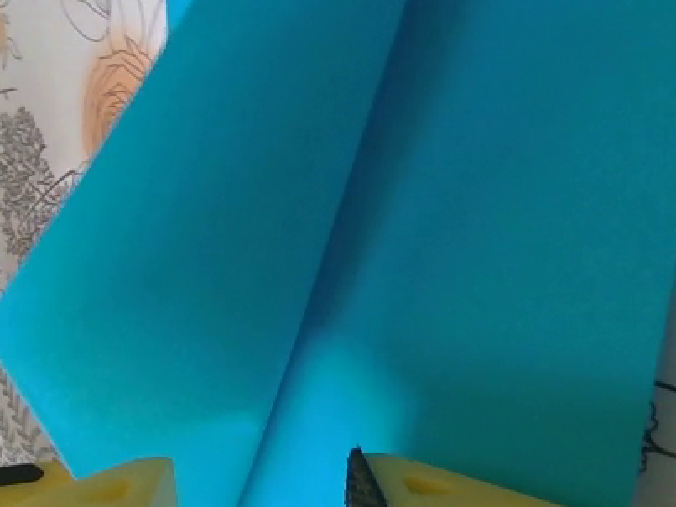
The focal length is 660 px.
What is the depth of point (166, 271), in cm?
8.8
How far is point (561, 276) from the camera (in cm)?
7.3
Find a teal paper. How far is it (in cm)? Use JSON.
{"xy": [472, 328], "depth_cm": 8.1}
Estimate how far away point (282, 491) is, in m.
0.113
